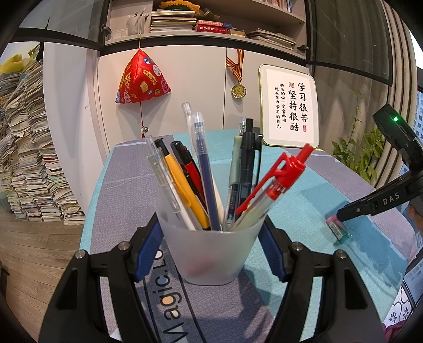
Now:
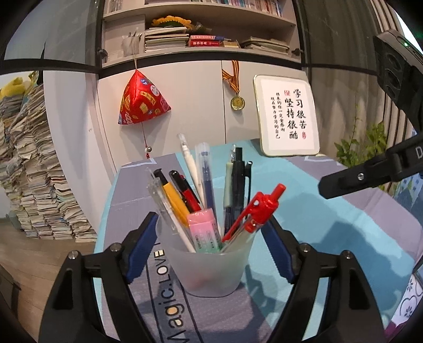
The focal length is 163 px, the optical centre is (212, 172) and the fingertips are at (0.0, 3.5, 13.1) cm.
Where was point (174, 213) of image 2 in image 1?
[176, 189]
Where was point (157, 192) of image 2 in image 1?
[159, 163]
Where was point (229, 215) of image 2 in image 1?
[236, 193]
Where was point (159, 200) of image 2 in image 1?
[160, 173]
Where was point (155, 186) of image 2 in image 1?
[156, 157]
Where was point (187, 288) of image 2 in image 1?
[184, 275]
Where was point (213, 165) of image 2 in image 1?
[210, 147]
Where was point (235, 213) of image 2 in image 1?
[243, 190]
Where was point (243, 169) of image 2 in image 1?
[253, 142]
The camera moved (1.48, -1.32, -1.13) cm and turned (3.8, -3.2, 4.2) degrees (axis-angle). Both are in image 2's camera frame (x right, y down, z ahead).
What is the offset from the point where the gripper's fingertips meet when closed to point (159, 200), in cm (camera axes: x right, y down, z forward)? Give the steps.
Match in image 1: (160, 173)
Lens distortion: too large to triangulate
Estimated depth ≈ 11.3 cm
Right of the camera ≈ -3.9 cm
Down from the camera ≈ 2.1 cm
From the fingertips = (right, down, depth) - fingertips = (-3.9, 2.1, 11.3) - (0.0, 3.5, 13.1) = (-3.9, -1.4, -1.8) cm
Between the fingers? maybe
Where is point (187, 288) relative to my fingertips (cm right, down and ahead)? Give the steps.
Match in image 1: (184, 275)
Lens distortion: too large to triangulate
Estimated depth ≈ 12.8 cm
Right of the camera ≈ -2.5 cm
Down from the camera ≈ 11.5 cm
From the fingertips = (right, down, depth) - fingertips = (-2.5, 11.5, 12.8) - (0.0, 3.5, 13.1) = (-2.5, 8.0, -0.3) cm
Between the fingers? no
